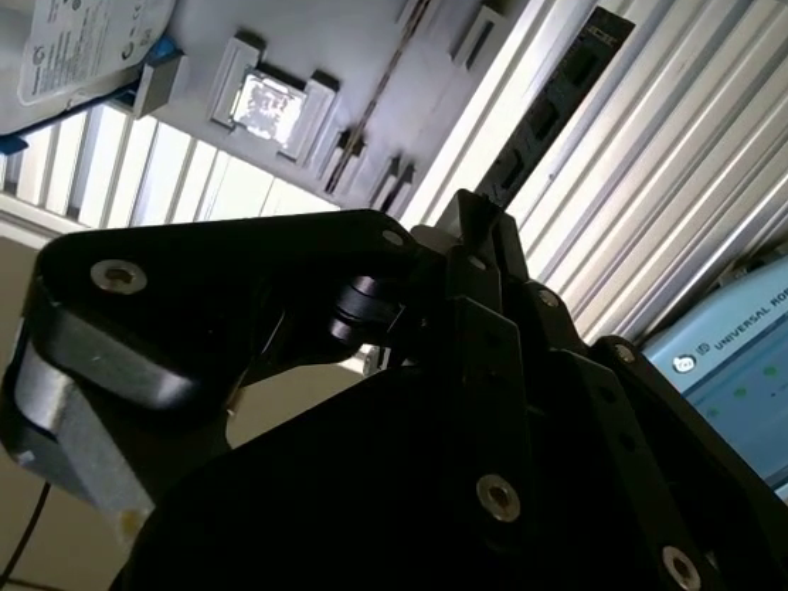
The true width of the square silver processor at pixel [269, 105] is 37 mm.
